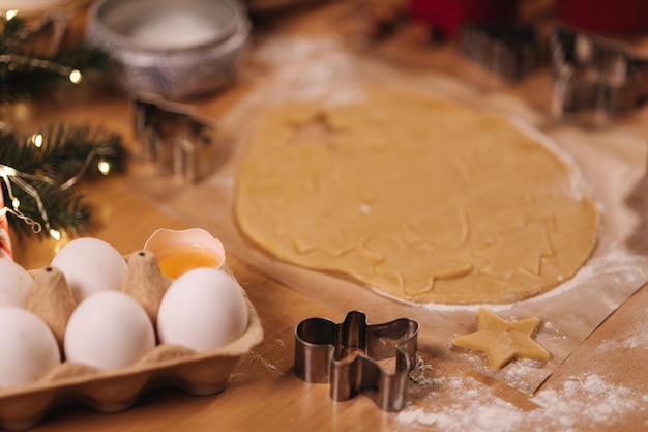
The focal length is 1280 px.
The longest side of the rolled cookie dough located at (415, 197) is approximately 23.1 cm.
Measured from the camera, the farther of the rolled cookie dough located at (415, 197) and the white egg located at (108, 332) is the rolled cookie dough.
Judging from the image, the star-shaped dough cookie located at (503, 339) is about 5.1 cm long.
The metal cookie cutter located at (357, 356) has a depth from the camera of 64.8 cm.
In reality, the white egg located at (108, 332) is 4.4 cm wide.
Looking through the camera, the star-shaped dough cookie located at (503, 339) is about 69.5 cm away.
